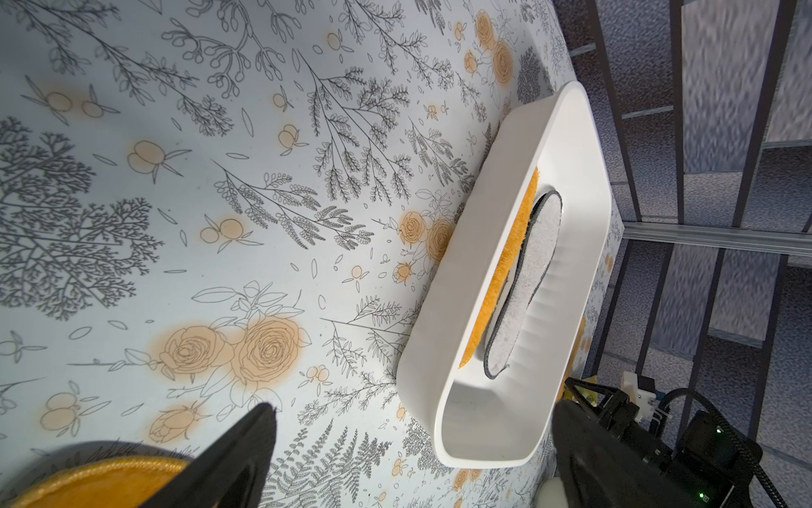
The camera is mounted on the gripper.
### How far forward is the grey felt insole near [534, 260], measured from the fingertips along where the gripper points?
0.271 m

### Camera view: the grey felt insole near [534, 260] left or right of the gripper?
right

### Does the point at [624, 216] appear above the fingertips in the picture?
yes

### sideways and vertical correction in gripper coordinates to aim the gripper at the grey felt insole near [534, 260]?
right by 0.165 m / down by 0.091 m

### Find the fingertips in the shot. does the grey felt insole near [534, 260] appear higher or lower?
higher

